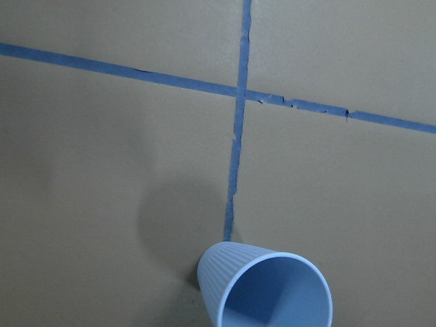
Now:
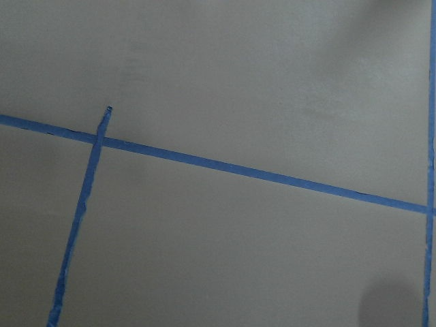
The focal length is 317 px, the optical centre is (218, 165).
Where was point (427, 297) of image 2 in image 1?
[233, 195]
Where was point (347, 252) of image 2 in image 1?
[120, 145]
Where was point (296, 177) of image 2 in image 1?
[42, 49]
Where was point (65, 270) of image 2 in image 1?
out of view
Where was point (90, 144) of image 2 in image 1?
out of view
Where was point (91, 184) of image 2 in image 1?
out of view
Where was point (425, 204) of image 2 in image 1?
[234, 84]
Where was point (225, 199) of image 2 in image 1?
out of view
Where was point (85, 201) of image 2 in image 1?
out of view
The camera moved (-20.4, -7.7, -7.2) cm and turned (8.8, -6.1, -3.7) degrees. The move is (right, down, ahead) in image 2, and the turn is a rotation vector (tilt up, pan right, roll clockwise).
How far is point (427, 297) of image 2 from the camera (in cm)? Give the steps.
In image 1: (233, 195)
Lens distortion: small
Without the rotation = (233, 195) rotated by (-8.8, 6.1, 3.7) degrees = (264, 248)
Disparity in x = 264 - 427 = -163 px
Pixels from centre = 264 - 218 = 46 px
Depth = (focal length × move right - pixels from centre × move ahead) / disparity = (317 × (-20.4) - 46 × (-7.2)) / (-163) = (-6466.8 - (-331.2)) / (-163) = -6135.6 / (-163) = 37.6 cm
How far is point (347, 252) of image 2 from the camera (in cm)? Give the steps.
In image 1: (120, 145)
Lens distortion: small
Without the rotation = (120, 145) rotated by (-8.8, 6.1, 3.7) degrees = (156, 189)
Disparity in x = 156 - 347 = -191 px
Pixels from centre = 156 - 218 = -62 px
Depth = (focal length × move right - pixels from centre × move ahead) / disparity = (317 × (-20.4) - (-62) × (-7.2)) / (-191) = (-6466.8 - 446.4) / (-191) = -6913.2 / (-191) = 36.2 cm
